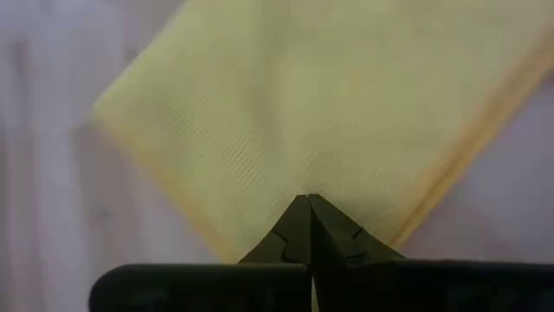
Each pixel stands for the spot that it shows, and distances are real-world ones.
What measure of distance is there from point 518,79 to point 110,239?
0.604 feet

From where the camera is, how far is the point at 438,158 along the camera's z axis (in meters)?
0.098

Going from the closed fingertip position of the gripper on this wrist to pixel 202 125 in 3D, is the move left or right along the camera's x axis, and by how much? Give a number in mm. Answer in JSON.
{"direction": "left", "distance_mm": 46}

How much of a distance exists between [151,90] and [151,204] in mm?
58

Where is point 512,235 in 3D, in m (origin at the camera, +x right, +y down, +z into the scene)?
(0.074, 0.024, 0.088)

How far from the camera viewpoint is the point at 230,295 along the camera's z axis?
3.6 centimetres

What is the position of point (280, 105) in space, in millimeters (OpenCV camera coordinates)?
(1, -22, 121)

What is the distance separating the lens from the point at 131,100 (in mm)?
148

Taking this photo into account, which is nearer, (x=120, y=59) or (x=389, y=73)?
(x=389, y=73)

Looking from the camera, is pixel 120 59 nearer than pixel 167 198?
No

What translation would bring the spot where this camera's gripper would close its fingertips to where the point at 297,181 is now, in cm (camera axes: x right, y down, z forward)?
(-0.3, -0.9, 0.5)

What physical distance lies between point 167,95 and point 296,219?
0.099 meters

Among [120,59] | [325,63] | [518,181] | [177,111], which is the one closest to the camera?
[518,181]

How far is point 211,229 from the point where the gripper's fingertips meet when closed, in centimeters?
4.3

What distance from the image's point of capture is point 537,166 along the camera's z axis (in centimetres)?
8.9

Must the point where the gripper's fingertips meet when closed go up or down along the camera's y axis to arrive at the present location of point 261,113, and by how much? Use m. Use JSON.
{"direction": "up", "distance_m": 0.038}

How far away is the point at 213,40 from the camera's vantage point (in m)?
0.138

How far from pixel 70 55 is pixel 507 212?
23.6cm

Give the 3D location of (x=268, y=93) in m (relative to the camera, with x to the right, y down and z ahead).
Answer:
(-0.004, -0.028, 0.124)

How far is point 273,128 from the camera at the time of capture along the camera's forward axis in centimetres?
12.1

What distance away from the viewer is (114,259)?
137 mm

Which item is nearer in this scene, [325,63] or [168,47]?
[325,63]

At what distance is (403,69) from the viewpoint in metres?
0.107

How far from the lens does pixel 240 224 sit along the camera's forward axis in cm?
11.9

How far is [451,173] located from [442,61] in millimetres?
42

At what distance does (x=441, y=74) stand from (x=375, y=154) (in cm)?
3.7

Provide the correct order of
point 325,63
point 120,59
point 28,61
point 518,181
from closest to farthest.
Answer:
point 518,181, point 325,63, point 120,59, point 28,61
